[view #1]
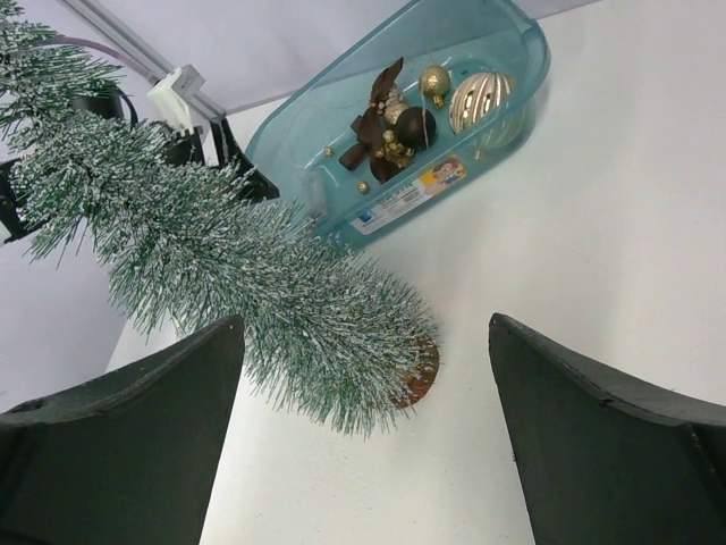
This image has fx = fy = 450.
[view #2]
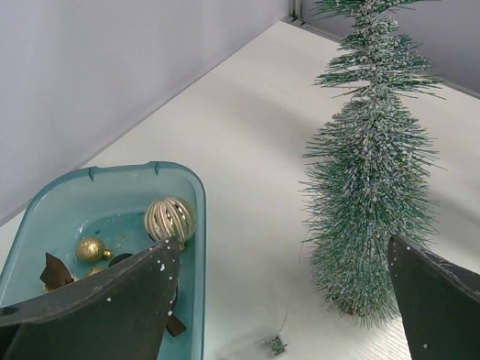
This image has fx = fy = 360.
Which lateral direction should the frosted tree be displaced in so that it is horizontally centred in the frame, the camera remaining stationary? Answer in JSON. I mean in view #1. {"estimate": "right"}
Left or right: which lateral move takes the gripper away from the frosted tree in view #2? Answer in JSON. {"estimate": "left"}
